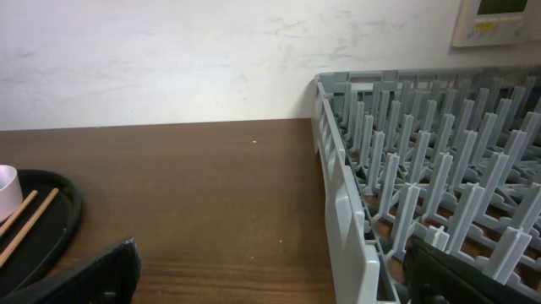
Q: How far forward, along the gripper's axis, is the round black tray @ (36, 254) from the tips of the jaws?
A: Approximately 16.0 cm
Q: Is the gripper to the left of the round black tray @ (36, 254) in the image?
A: Nope
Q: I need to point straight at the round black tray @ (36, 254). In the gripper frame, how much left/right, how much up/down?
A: 26.6 cm left / 16.6 cm down
